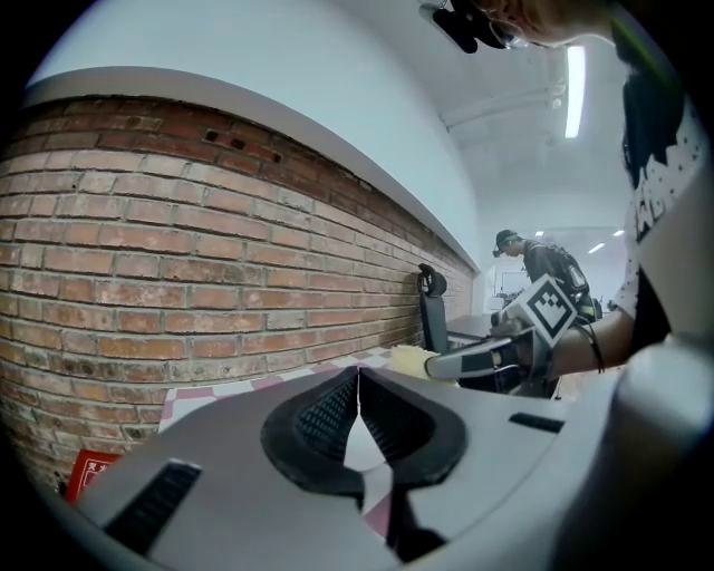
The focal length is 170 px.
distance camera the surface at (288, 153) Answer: 42.7 cm
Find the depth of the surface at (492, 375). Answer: 15.2 cm
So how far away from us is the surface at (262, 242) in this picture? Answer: 40.6 cm
